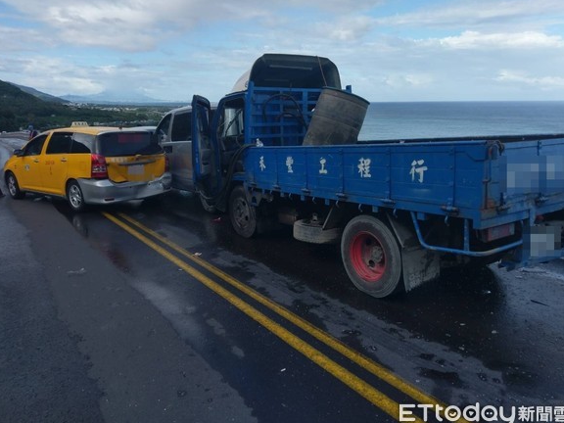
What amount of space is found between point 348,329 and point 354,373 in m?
0.79

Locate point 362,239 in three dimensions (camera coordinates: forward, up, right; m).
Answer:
(5.34, -0.35, 1.00)

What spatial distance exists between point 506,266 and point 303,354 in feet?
7.52

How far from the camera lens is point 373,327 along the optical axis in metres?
4.31

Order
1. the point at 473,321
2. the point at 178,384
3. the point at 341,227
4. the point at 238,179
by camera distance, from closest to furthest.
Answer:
the point at 178,384 → the point at 473,321 → the point at 341,227 → the point at 238,179

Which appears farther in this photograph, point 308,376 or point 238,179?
point 238,179

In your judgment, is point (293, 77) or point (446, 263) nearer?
point (446, 263)

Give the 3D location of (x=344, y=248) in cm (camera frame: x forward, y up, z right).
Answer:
(545, -46, 79)

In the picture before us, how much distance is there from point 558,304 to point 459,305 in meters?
1.07

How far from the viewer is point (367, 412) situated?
3035 mm

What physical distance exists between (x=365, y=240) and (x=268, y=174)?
205cm

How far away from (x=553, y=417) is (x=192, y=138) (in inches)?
280

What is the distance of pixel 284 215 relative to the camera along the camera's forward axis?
7.09 metres

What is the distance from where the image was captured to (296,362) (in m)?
3.68

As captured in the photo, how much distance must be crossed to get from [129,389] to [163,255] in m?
3.51

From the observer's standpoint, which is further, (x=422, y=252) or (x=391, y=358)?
(x=422, y=252)

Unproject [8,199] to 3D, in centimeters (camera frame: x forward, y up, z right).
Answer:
(1191, 34, -754)

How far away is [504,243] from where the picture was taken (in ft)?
14.3

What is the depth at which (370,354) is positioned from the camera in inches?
149

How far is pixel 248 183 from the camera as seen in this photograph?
723 centimetres

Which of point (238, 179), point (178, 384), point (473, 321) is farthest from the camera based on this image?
point (238, 179)

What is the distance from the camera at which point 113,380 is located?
11.5 ft

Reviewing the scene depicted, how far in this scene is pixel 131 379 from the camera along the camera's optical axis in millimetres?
3516
